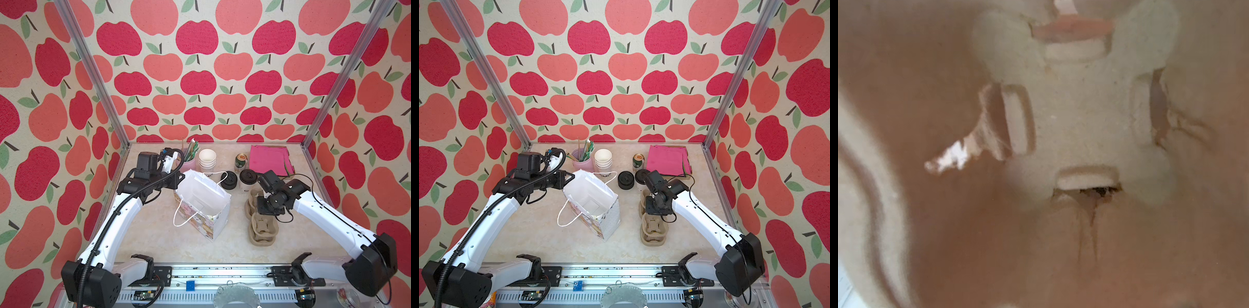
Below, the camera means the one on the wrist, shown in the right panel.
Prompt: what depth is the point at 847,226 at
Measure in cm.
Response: Along the camera's viewing axis, the point at 847,226 is 7.9 cm out.

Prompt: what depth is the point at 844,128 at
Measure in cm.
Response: Along the camera's viewing axis, the point at 844,128 is 7.3 cm out.

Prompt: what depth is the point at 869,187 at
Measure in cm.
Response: Along the camera's viewing axis, the point at 869,187 is 7.8 cm out.

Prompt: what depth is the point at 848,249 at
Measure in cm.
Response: Along the camera's viewing axis, the point at 848,249 is 8.1 cm out.

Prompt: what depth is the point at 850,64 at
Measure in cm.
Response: Along the camera's viewing axis, the point at 850,64 is 7.2 cm out.

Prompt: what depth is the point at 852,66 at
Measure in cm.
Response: Along the camera's viewing axis, the point at 852,66 is 7.3 cm out.

